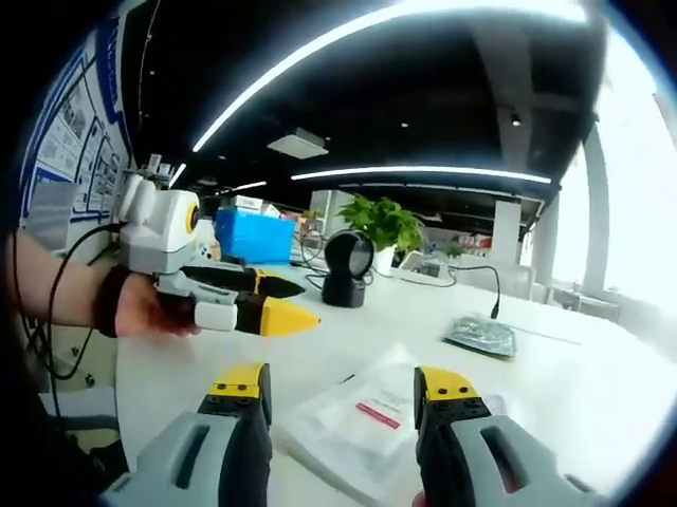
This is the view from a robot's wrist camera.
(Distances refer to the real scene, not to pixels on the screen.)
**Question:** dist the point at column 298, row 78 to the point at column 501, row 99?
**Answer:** Around 2.492 meters.

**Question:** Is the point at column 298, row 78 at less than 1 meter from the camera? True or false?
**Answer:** False.

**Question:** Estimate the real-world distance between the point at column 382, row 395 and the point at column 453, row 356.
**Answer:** Around 0.138 meters.

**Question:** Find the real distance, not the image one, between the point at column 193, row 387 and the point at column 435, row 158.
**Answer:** Around 4.300 meters.

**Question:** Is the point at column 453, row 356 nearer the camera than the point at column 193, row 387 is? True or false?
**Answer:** False.

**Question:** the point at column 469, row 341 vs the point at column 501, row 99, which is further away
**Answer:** The point at column 501, row 99.

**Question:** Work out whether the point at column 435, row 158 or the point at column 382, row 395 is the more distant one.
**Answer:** The point at column 435, row 158.

